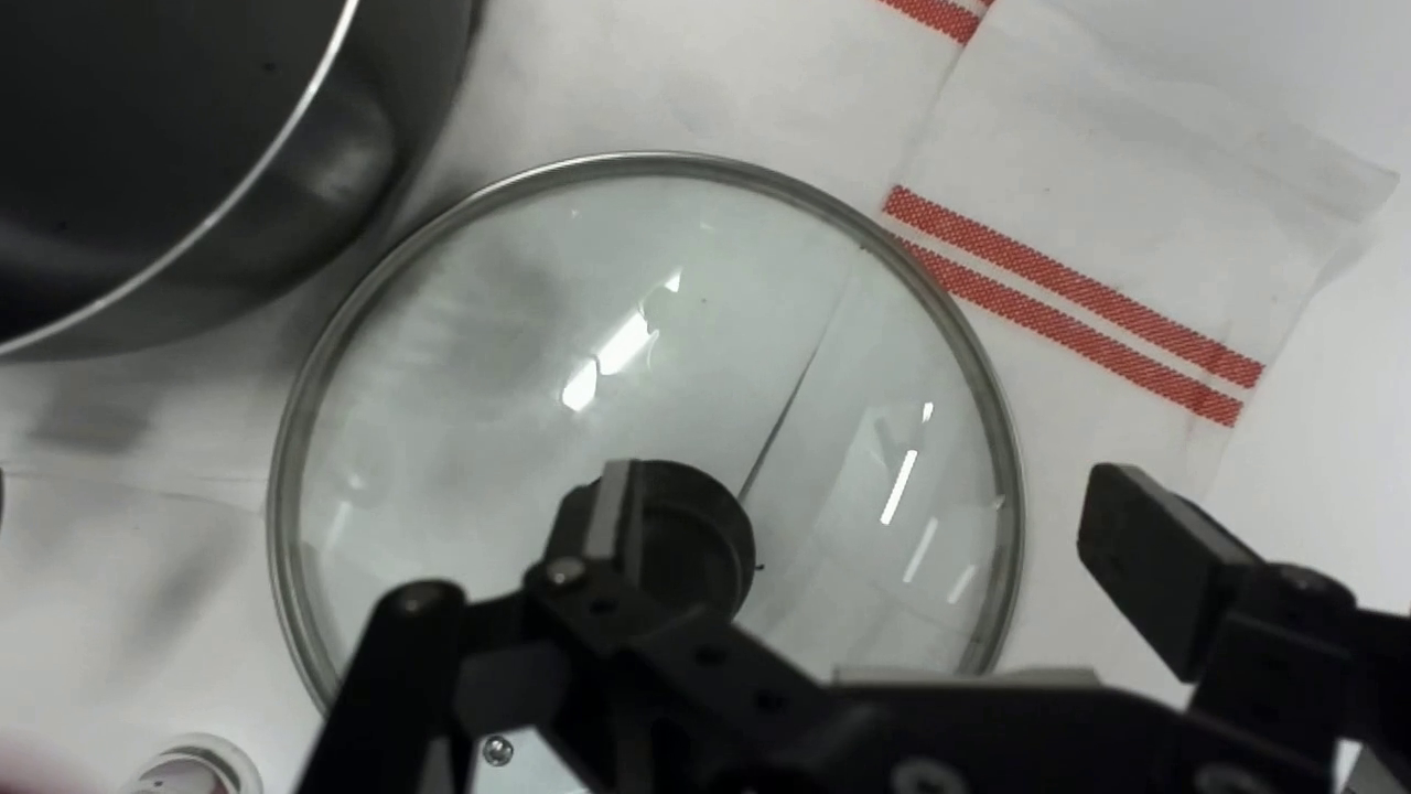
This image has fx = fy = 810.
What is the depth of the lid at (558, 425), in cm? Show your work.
Real span: about 24.4 cm
Edges: (279, 440), (1002, 402)
Span in the image = sqrt((1002 - 279)^2 + (440 - 402)^2) = 724 px
Depth = focal length * real span / span in the image = 810 * 24.4 / 724 = 27.3 cm
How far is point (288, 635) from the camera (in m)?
0.282
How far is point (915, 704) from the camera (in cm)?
9.2
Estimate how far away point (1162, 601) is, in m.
0.134
